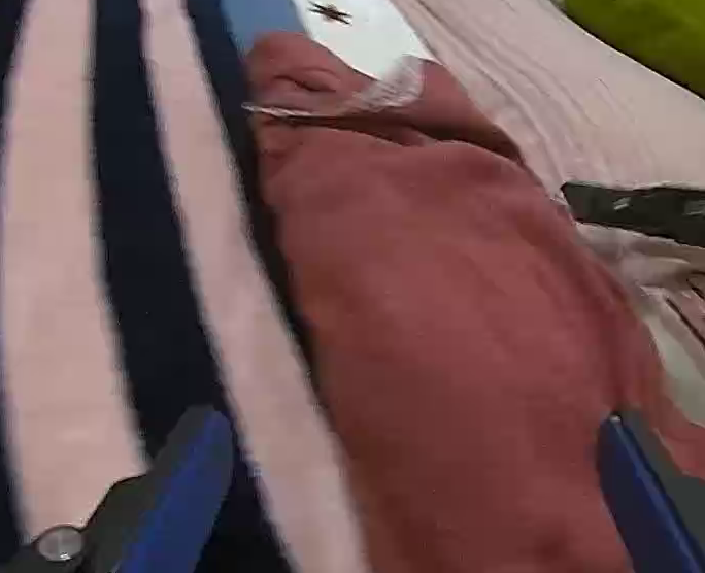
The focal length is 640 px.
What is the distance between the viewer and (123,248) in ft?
0.62

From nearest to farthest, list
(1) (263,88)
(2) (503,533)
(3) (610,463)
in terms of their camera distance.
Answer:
(3) (610,463) < (2) (503,533) < (1) (263,88)

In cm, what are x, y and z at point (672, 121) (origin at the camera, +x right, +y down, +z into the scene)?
(22.8, -11.8, 40.0)

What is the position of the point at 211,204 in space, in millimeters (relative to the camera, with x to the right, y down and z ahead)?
(-52, -30, 227)

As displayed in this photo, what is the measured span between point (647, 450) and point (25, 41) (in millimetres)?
268

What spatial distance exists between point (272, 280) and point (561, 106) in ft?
0.92

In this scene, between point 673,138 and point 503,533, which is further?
point 673,138

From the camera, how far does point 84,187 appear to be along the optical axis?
0.20m

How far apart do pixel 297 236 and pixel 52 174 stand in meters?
0.09

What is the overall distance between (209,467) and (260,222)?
0.454 ft

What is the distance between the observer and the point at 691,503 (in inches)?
3.28

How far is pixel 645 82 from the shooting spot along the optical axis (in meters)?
0.45

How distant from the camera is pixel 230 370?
0.18 m

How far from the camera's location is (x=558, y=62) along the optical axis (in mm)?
432

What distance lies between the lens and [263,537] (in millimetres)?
148

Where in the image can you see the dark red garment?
(471, 338)

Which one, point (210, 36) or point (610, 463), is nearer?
point (610, 463)

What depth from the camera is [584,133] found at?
0.39m
